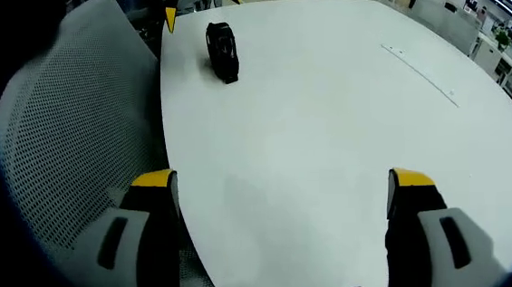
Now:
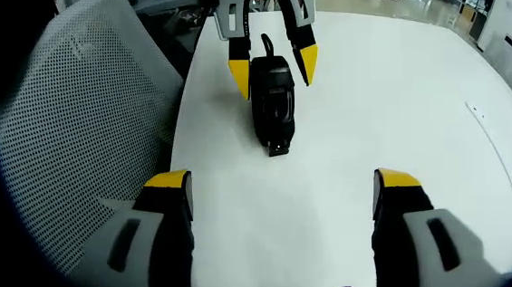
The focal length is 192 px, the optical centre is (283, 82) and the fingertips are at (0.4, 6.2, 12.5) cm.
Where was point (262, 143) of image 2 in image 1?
[220, 77]
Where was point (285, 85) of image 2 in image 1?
[228, 34]
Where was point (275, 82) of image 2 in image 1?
[222, 33]
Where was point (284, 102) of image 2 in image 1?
[229, 44]
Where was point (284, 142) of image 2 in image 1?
[234, 71]
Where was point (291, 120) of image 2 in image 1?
[236, 58]
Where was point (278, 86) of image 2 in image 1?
[224, 35]
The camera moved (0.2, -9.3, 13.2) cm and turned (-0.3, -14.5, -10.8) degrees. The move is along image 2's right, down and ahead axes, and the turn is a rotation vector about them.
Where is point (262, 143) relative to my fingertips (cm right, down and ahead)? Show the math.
Match in image 1: (220, 77)
Lens distortion: small
With the camera's turn undone = (220, 77) rotated by (0.3, 14.5, 10.8) degrees = (272, 70)
Disparity in y = 70 − 143 = -73 px
Pixels from centre = 70 − 82 = -12 px
Depth = (focal length × move down − pixels from centre × move ahead) ÷ disparity = (192 × (-9.3) − (-12) × 13.2) ÷ (-73) = (-1785.6 − (-158.4)) ÷ (-73) = -1627.2 ÷ (-73) = 22.3 cm
Right of the camera ≈ -2.6 cm
Down from the camera ≈ 7.4 cm
From the fingertips = (right, down, depth) − fingertips = (-2.6, 7.4, 22.3) − (0.4, 6.2, 12.5) = (-3.0, 1.2, 9.8) cm
Between the fingers? no
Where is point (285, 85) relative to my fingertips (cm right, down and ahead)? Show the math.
Match in image 1: (228, 34)
Lens distortion: too large to triangulate
Depth ≈ 19.4 cm
Right of the camera = (x − centre x) × depth ÷ focal length = (285 − 283) × 19.4 ÷ 192 = 0.2 cm
Down from the camera = (y − centre y) × depth ÷ focal length = (85 − 82) × 19.4 ÷ 192 = 0.3 cm
From the fingertips = (right, down, depth) − fingertips = (0.2, 0.3, 19.4) − (0.4, 6.2, 12.5) = (-0.2, -5.9, 6.9) cm
Between the fingers? no
